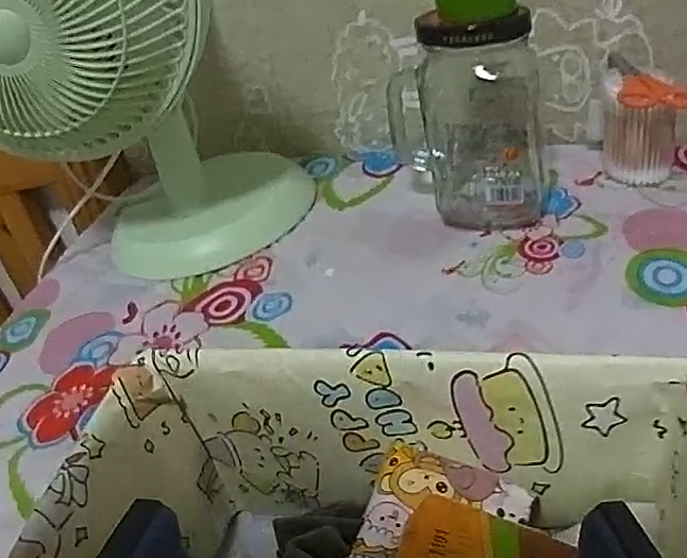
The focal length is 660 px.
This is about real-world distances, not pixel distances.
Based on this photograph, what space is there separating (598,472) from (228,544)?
15.0cm

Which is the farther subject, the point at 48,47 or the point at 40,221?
the point at 40,221

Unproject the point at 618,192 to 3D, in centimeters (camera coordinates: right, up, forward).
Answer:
(19.3, 6.4, 43.4)

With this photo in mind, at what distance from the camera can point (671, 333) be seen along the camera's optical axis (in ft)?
1.020

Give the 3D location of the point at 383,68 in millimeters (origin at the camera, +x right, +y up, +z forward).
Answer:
(32, 176, 528)

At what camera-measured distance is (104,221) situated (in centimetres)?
57.8

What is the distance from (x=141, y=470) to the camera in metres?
0.214

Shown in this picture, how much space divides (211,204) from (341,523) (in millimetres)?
336

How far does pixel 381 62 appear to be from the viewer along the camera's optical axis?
0.525m

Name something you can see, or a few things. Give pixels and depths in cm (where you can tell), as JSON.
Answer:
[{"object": "box", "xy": [596, 405], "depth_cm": 18.0}, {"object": "green fan", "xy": [54, 36], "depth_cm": 32.4}, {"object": "yellow cartoon tissue pack", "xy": [394, 537]}]

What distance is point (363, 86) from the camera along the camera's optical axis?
21.33 inches

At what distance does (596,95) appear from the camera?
1.600ft

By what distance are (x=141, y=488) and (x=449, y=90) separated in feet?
0.916

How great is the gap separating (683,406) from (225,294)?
1.044 ft

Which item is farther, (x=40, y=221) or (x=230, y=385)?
(x=40, y=221)

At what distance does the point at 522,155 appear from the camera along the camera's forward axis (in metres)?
0.387

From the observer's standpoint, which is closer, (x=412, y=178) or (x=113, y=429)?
(x=113, y=429)

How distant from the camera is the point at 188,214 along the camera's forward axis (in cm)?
49.6
